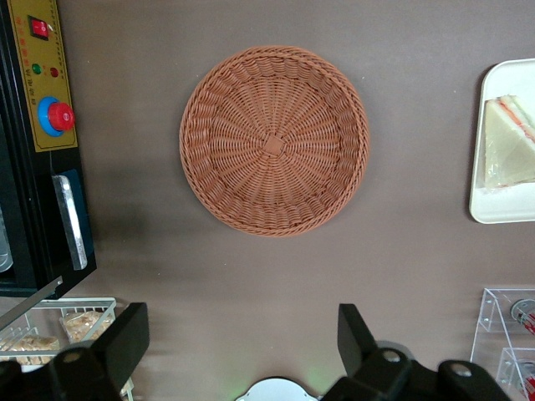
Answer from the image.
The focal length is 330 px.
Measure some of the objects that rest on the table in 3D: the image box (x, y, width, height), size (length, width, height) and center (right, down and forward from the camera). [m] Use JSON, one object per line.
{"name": "round wicker basket", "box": [180, 46, 189, 190], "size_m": [0.285, 0.282, 0.056], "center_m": [0.009, -0.087, 0.526]}

